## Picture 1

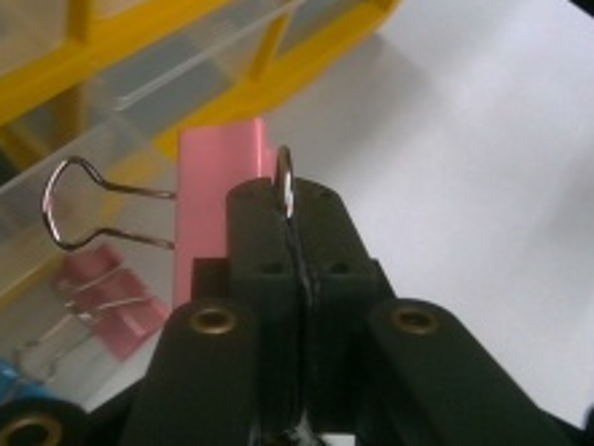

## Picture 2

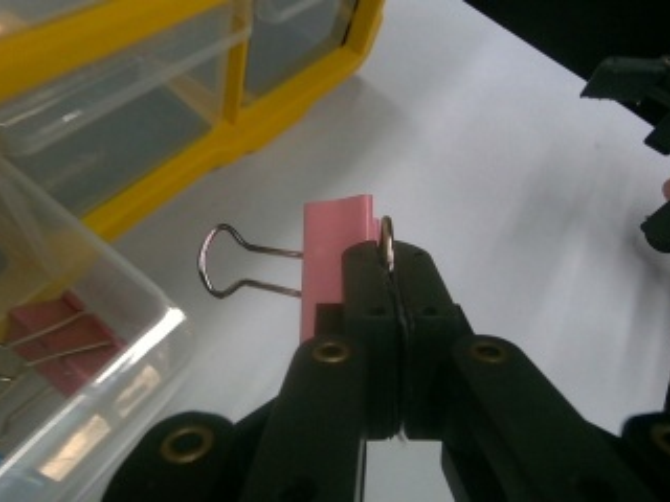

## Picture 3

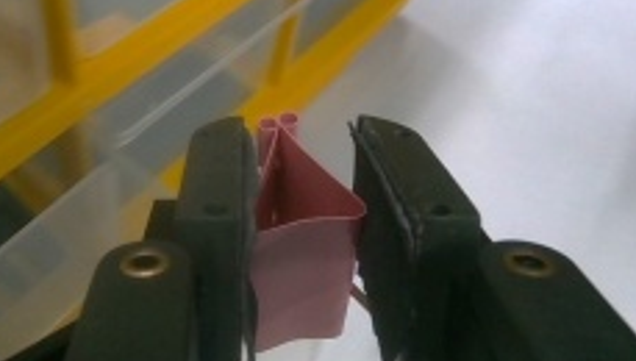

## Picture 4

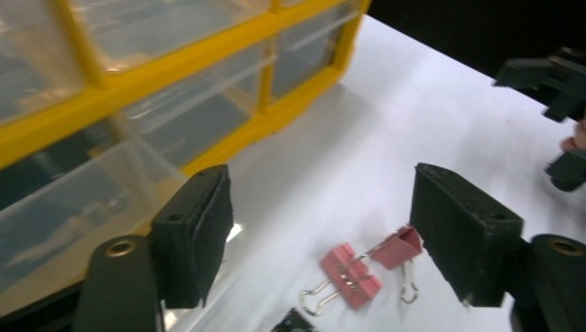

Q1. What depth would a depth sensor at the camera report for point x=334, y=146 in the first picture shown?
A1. 341 millimetres.

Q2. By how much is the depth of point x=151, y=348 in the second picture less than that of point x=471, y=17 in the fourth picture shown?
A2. 628 millimetres.

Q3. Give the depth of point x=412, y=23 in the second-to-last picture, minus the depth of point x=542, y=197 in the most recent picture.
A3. 86 millimetres.

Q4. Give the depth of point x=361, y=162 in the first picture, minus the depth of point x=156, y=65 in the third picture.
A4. 155 millimetres.

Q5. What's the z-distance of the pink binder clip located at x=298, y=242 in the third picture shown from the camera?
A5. 97 millimetres.

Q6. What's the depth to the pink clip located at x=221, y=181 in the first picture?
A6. 118 millimetres.

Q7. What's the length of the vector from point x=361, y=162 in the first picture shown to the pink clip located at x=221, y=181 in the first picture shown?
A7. 232 millimetres.

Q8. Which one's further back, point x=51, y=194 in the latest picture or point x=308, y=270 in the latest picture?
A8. Point x=308, y=270 in the latest picture.

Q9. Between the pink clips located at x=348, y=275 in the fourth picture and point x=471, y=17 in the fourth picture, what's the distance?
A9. 820 millimetres.

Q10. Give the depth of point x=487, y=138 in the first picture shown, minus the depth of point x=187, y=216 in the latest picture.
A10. 321 millimetres.

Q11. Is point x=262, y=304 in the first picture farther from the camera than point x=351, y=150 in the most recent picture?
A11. No.

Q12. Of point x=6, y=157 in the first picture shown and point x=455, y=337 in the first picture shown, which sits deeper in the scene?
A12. Point x=6, y=157 in the first picture shown.

